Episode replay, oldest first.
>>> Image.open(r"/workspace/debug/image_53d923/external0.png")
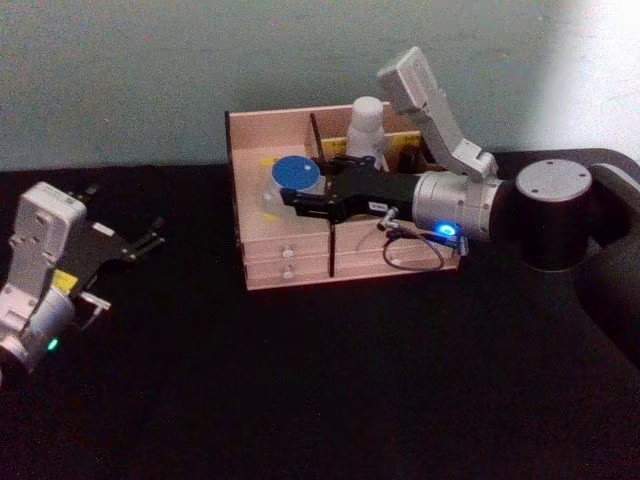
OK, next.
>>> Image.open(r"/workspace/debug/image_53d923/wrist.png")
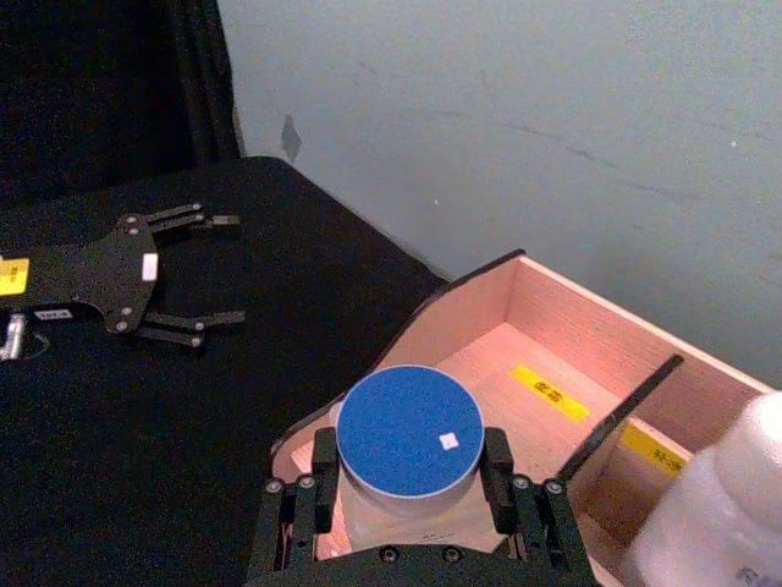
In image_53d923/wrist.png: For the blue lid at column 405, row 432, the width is 0.04 m.
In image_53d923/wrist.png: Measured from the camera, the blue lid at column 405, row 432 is 0.15 m away.
